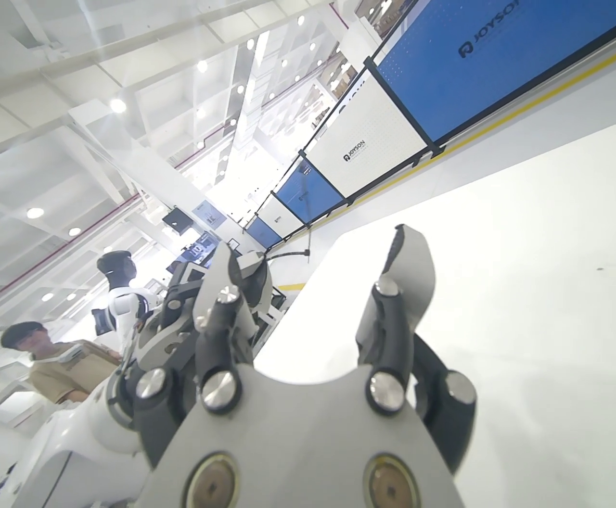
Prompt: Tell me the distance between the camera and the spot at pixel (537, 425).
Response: 0.15 m from the camera.

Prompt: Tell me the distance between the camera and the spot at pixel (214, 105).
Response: 6.10 m from the camera.

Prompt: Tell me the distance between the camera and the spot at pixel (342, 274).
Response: 0.53 m from the camera.

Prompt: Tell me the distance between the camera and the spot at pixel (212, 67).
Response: 5.45 m from the camera.

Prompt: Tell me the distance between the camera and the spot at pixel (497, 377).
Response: 0.19 m from the camera.

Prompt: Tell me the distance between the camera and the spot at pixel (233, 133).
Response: 6.97 m from the camera.

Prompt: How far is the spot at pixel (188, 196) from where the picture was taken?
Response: Roughly 4.73 m from the viewpoint.

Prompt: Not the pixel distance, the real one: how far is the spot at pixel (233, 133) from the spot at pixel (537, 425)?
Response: ~8.20 m

